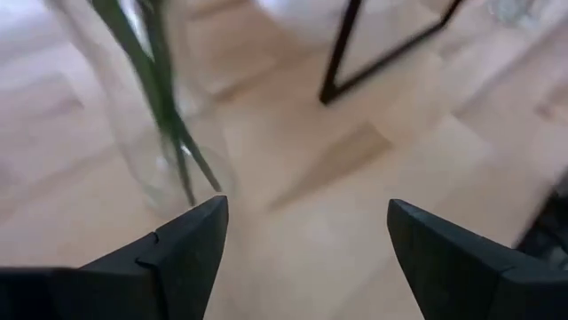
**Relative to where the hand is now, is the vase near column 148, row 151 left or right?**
left

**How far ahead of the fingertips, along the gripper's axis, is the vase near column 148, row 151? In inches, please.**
3.6

